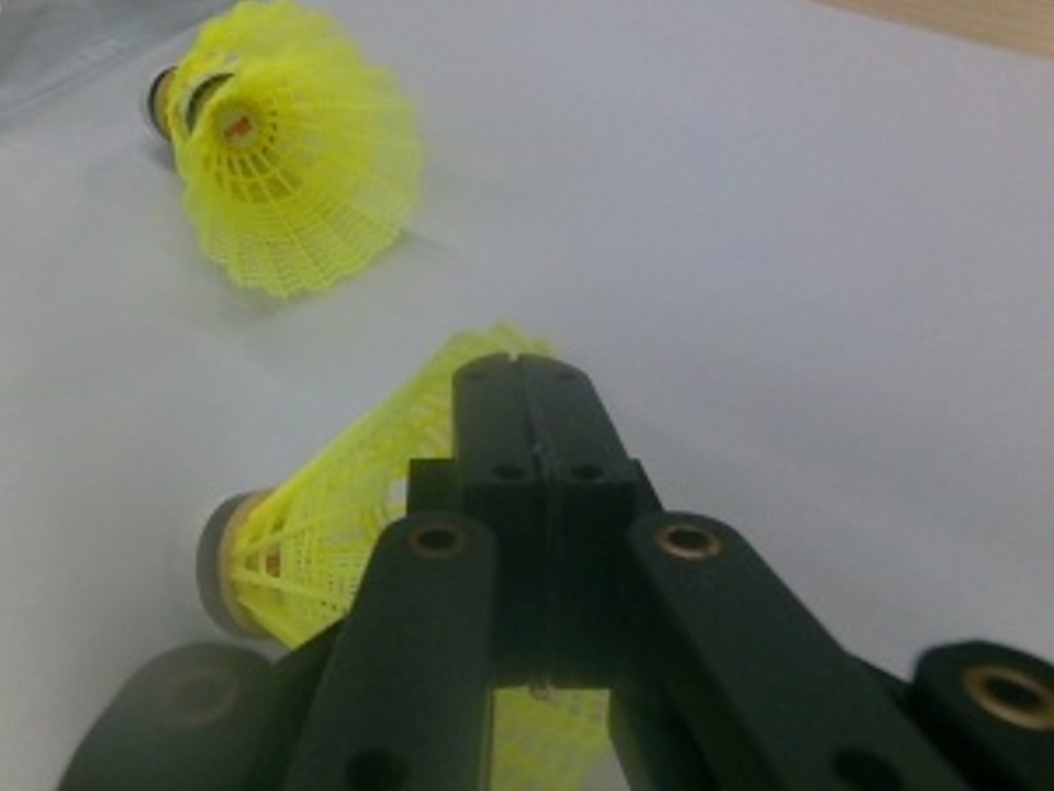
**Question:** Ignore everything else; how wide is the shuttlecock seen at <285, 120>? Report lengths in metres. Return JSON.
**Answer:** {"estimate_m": 0.08}

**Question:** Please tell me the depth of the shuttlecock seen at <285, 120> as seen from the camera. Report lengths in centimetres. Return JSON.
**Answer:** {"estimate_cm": 23}

